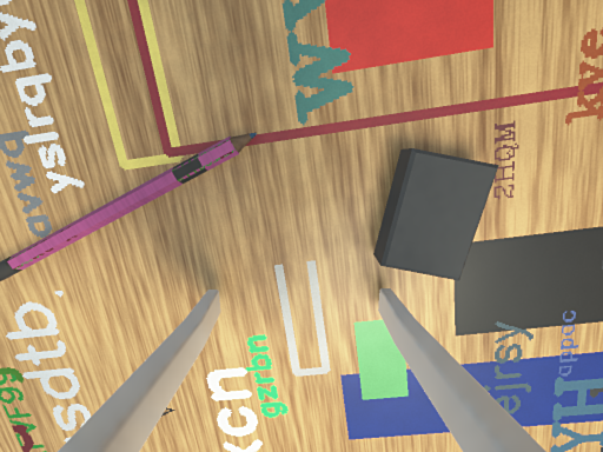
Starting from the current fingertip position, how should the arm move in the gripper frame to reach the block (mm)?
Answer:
Right: 49 mm, up: 42 mm, back: 10 mm
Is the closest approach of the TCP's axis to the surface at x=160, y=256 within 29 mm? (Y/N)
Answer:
N
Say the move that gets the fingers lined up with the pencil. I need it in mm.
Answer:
Left: 72 mm, up: 42 mm
